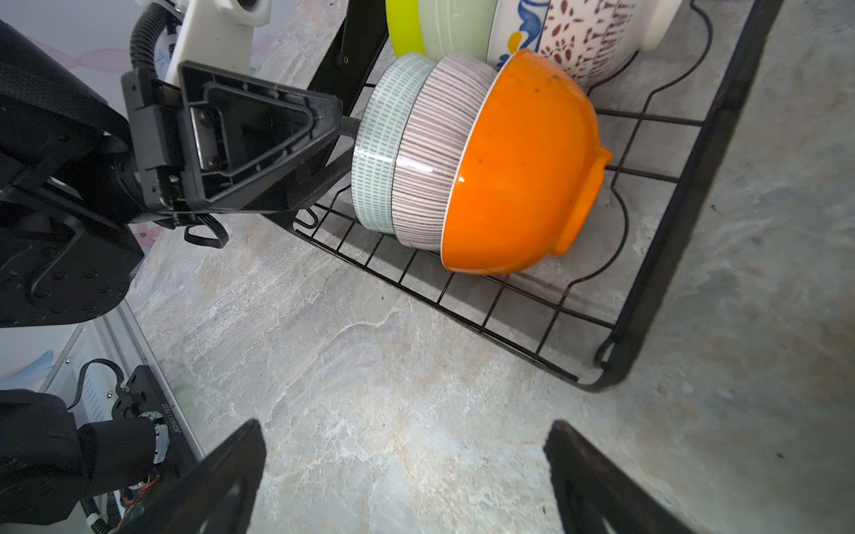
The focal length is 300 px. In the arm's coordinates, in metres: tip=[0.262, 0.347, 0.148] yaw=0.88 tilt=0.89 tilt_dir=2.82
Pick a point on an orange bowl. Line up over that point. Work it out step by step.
Orange bowl: at (530, 176)
Going straight down, the gripper lands at: (489, 408)
Offset right in the image: about 0.046 m
Offset up in the image: about 0.100 m
Image right, in the arm's axes = (cos(yaw), sin(yaw)) = (cos(0.88), sin(0.88)) = (0.637, 0.771)
Image up, in the arm's axes = (-sin(yaw), cos(yaw)) = (-0.771, 0.637)
Move = offset right * image right + offset up * image up = 0.046 * (0.637, 0.771) + 0.100 * (-0.771, 0.637) = (-0.048, 0.099) m
Goal = tip + move = (0.262, 0.347) + (-0.048, 0.099) = (0.214, 0.446) m
Distance to move = sqrt((-0.048)^2 + 0.099^2) = 0.110 m
Lined up to begin with (within 0.02 m)? 0.110 >= 0.02, so no
